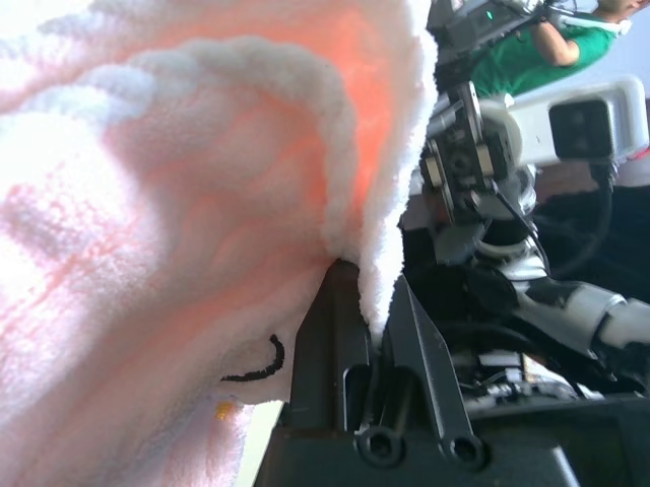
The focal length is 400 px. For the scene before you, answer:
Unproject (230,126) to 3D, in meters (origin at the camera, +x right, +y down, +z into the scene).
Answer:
(-0.042, -0.052, 0.175)

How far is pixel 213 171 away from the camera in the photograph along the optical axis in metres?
0.175

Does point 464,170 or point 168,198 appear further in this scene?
point 464,170

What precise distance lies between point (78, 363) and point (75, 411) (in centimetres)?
1.8

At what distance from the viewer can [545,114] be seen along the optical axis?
0.899 feet

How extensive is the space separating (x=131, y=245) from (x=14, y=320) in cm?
4.5

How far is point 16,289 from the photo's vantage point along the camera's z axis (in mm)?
133

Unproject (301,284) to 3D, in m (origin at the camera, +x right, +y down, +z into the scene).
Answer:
(-0.010, 0.016, 0.163)

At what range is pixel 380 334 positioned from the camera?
12.4 cm

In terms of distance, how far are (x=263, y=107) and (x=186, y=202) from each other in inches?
2.11

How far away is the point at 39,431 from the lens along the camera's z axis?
0.140 m

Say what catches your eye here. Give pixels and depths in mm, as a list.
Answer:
- white scalloped edging (378, 183): 142 mm

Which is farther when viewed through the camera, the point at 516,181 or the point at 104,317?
the point at 516,181

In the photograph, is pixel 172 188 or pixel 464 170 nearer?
pixel 172 188

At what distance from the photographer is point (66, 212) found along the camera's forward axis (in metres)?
0.143

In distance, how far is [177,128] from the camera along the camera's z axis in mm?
171

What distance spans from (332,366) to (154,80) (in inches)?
5.48

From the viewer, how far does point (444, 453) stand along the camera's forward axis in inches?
3.06
